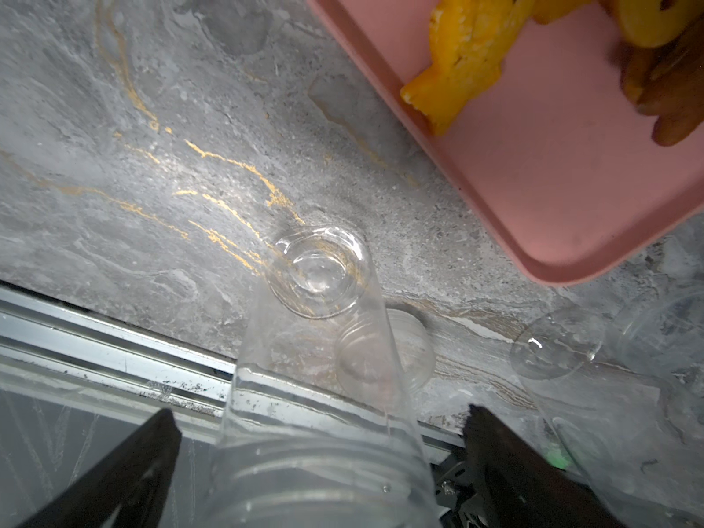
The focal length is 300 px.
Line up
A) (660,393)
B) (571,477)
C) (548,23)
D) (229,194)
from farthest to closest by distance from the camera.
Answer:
(571,477)
(660,393)
(229,194)
(548,23)

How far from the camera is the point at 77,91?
0.388 feet

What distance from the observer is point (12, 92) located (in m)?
0.115

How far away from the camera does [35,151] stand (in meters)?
0.127

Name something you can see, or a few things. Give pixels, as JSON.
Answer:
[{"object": "empty jar", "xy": [313, 356]}]

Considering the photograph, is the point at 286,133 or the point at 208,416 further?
the point at 208,416

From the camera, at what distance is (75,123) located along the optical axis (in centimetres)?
12.4

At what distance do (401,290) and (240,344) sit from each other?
11.2cm

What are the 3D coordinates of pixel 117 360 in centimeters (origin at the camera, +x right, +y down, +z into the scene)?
(-16.1, 6.2, 18.9)

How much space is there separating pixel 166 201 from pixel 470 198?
6.05 inches

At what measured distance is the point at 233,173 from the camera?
0.468ft

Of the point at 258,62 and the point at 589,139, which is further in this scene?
the point at 589,139

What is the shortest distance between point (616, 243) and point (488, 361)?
101 millimetres

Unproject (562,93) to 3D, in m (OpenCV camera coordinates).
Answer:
(0.093, -0.072, 0.141)

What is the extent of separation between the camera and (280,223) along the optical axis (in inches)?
6.19

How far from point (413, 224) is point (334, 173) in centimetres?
5.1

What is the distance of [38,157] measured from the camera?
128mm

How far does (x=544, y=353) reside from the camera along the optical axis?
8.79 inches
